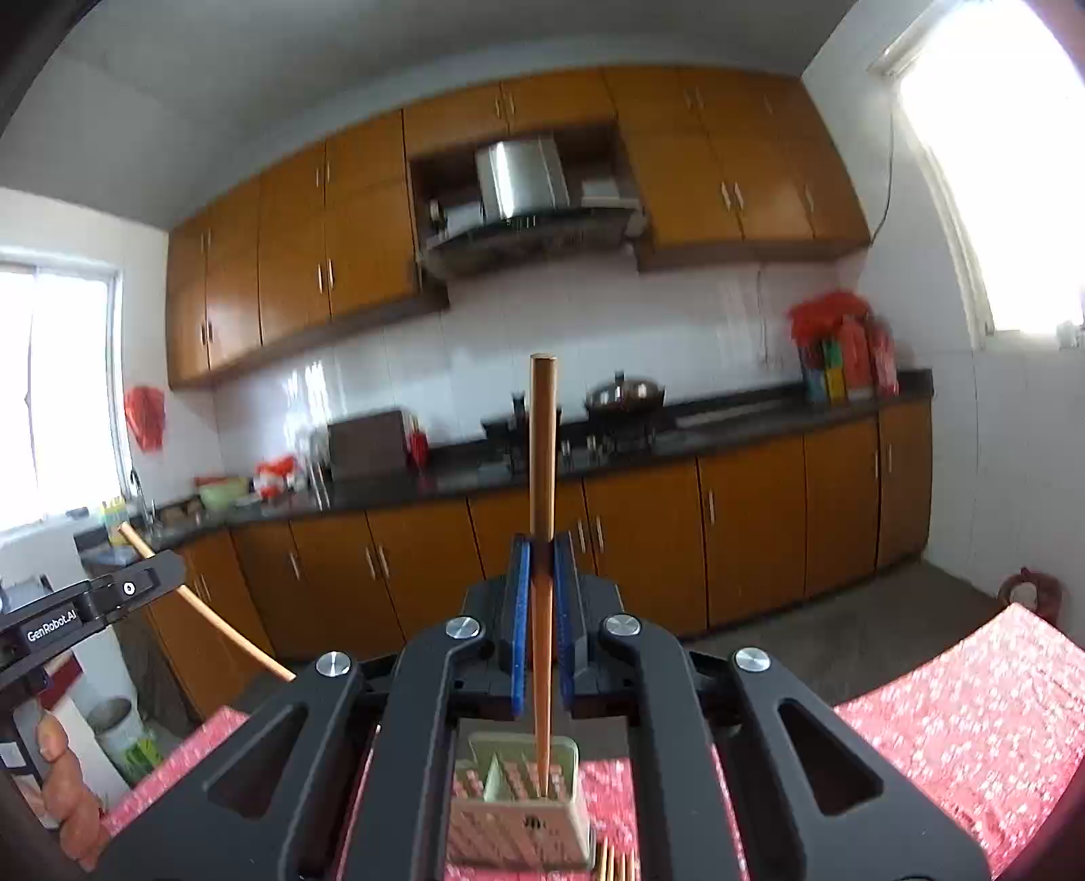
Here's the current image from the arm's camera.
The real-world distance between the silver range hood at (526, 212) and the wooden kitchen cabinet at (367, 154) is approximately 840mm.
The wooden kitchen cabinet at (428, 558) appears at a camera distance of 1356mm.
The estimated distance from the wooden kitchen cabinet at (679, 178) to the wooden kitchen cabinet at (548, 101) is 651mm.
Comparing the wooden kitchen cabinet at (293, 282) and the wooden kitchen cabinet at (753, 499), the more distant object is the wooden kitchen cabinet at (293, 282).
